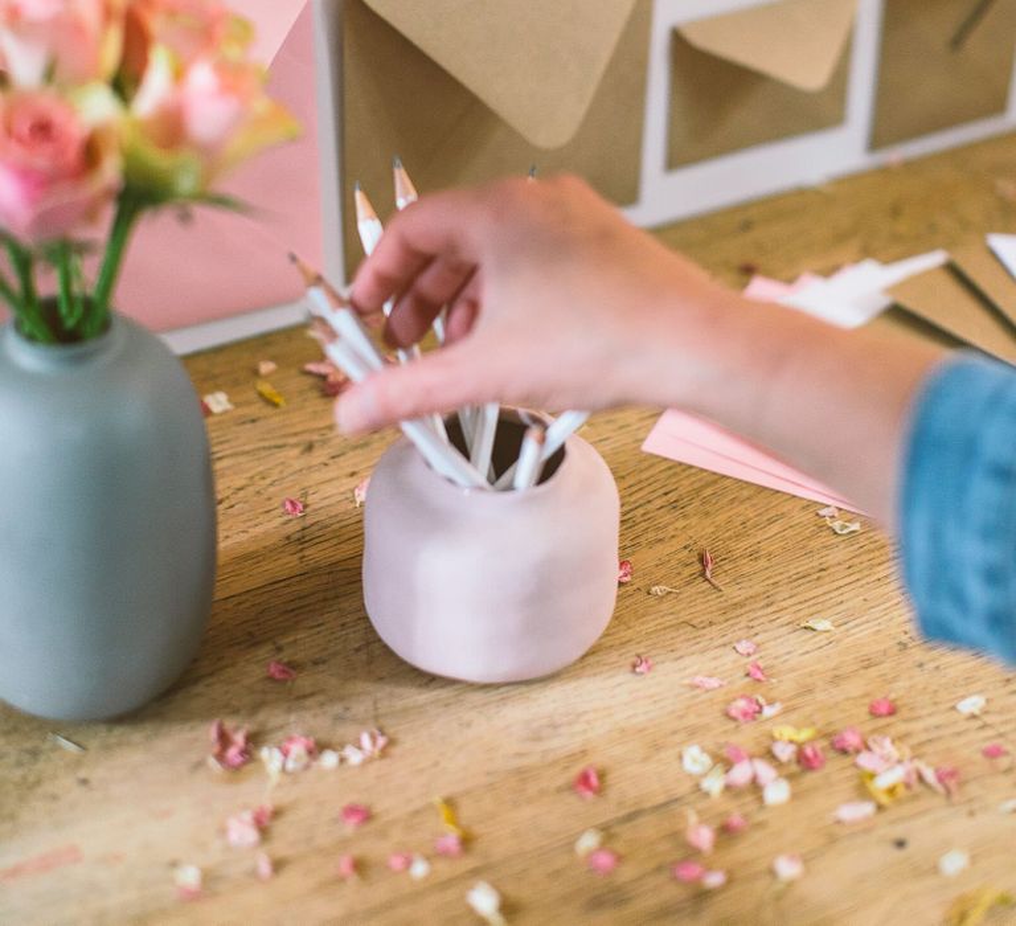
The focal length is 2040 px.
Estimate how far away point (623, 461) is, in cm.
92.7
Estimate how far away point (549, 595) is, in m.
0.765
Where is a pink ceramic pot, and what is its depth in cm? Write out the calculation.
Location: (491, 564)
Edges: (364, 574), (615, 550)
Size in pixels = √((615 − 364)² + (574 − 550)²) = 252 px
Real size ≈ 9.5 cm
Distance = focal length × real size / size in pixels = 2040 × 9.5 / 252 = 76.9 cm
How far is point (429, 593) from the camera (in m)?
0.763
